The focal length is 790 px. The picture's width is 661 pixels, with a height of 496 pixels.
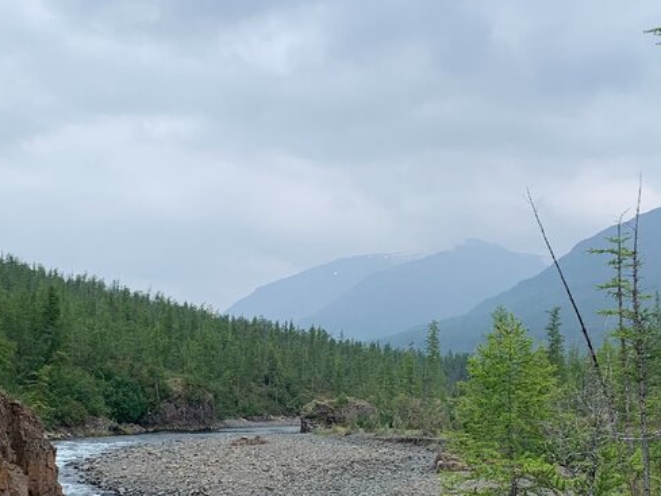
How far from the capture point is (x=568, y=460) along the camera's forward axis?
10666mm

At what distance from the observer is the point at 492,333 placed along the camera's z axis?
17.3 m

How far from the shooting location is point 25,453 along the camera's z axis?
4321cm

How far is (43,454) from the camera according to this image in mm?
44295

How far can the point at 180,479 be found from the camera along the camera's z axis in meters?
63.4

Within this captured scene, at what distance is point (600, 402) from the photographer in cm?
1070

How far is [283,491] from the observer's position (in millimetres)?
59566

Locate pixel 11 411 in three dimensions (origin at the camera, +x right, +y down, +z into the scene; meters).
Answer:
(-18.32, 9.50, 43.65)

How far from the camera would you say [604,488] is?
10484 mm

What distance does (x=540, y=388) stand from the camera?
16.3 meters

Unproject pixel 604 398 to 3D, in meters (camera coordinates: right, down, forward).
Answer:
(3.16, 1.78, 9.07)

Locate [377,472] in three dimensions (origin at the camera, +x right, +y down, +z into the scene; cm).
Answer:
(429, 2072, 7003)
